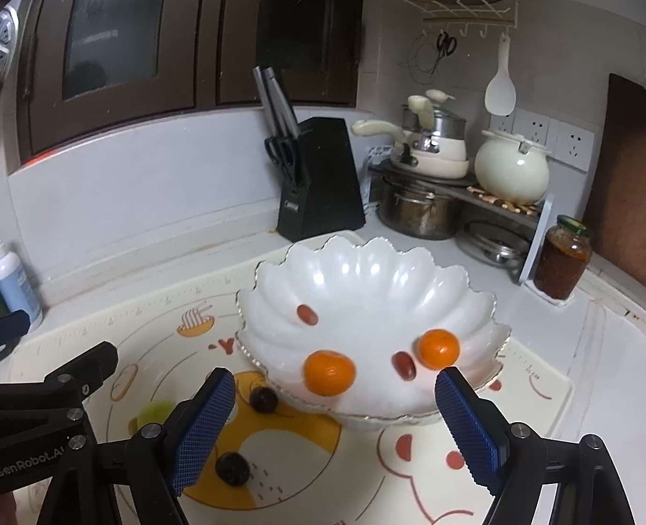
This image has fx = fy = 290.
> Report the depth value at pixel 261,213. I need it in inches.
~22.7 in
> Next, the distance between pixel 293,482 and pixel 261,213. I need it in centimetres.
~49.0 cm
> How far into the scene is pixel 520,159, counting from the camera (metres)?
~0.415 m
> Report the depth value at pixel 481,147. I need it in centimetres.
~48.7 cm
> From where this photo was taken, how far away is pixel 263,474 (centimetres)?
~19.0 cm
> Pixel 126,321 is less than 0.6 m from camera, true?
yes
